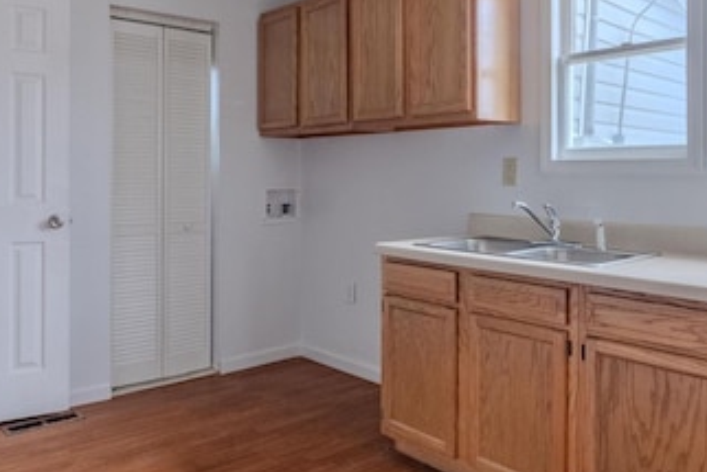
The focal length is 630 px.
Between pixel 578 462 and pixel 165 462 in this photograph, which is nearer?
pixel 578 462

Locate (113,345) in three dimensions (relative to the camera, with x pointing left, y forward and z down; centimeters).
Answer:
(135, 371, 61)

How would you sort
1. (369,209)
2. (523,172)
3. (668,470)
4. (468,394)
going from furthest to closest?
1. (369,209)
2. (523,172)
3. (468,394)
4. (668,470)

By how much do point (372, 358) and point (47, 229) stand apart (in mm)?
1912

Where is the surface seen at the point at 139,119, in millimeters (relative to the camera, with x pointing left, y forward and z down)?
(1245, 3709, -692)

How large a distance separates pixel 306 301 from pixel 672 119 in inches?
104

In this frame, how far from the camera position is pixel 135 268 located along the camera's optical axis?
12.4 ft

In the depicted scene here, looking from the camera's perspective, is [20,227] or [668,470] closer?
[668,470]

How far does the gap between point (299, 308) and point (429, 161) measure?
153cm

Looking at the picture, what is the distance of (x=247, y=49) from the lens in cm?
398

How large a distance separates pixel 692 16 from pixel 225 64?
8.76ft

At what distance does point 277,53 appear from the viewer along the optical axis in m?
3.84

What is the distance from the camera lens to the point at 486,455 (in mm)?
2358

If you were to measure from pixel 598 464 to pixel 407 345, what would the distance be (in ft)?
2.97

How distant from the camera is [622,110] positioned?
2.62m

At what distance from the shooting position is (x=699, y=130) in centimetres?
228

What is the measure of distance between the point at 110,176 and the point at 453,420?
2.31m

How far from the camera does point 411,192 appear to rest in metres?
3.52

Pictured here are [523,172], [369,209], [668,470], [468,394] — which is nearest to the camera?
[668,470]

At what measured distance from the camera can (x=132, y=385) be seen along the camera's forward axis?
3794mm

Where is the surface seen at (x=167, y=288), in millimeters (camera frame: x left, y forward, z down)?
(1110, 3906, 305)

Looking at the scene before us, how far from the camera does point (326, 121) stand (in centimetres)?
348
